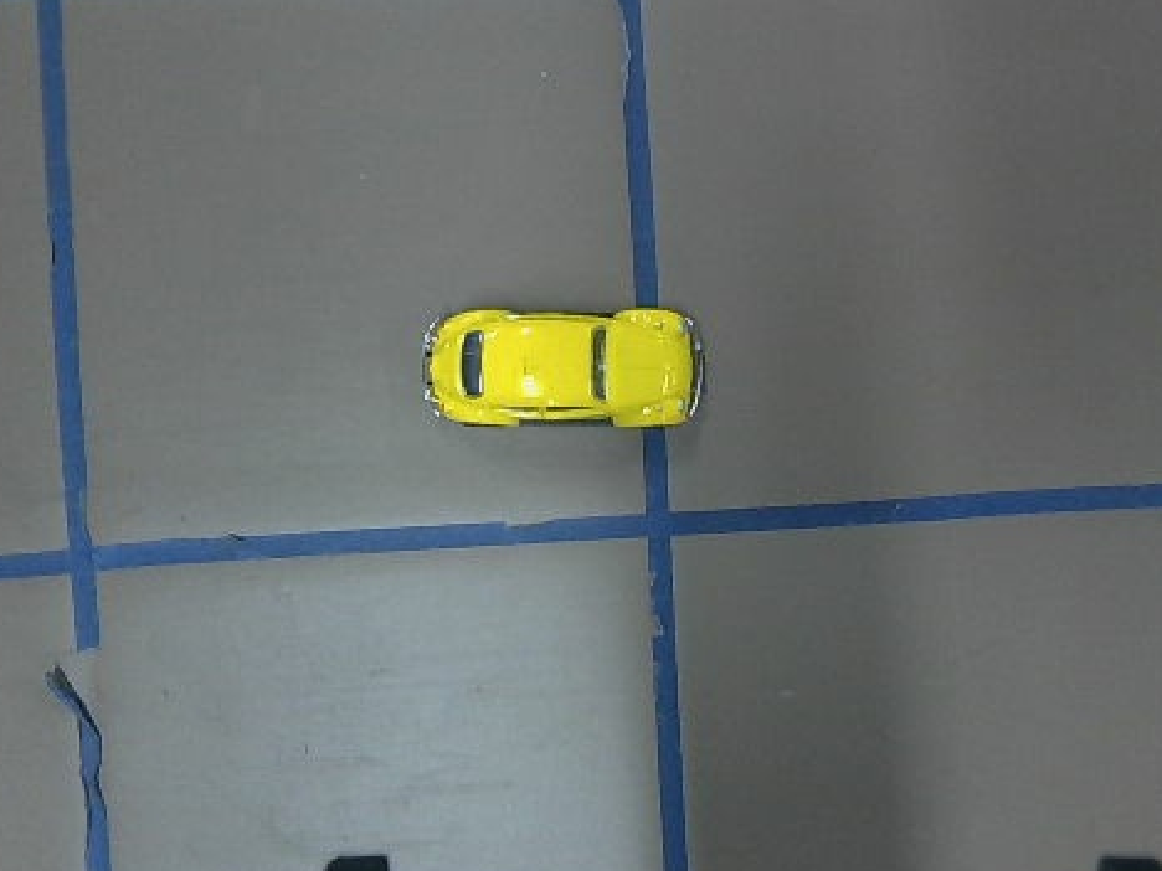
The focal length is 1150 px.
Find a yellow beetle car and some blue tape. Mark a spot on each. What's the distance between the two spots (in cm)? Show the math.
Yellow beetle car: pixel (564, 368), depth ≈ 44.8 cm
Blue tape: pixel (641, 169), depth ≈ 47.9 cm
Offset across the image ≈ 9.0 cm
Depth offset = 47.9 - 44.8 = 3.1 cm
Distance = √(offset across the image² + depth offset²) = √(9.0² + 3.1²) = 9.5 cm
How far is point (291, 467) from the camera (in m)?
0.48
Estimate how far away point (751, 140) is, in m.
0.48
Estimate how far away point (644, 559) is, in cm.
48.2
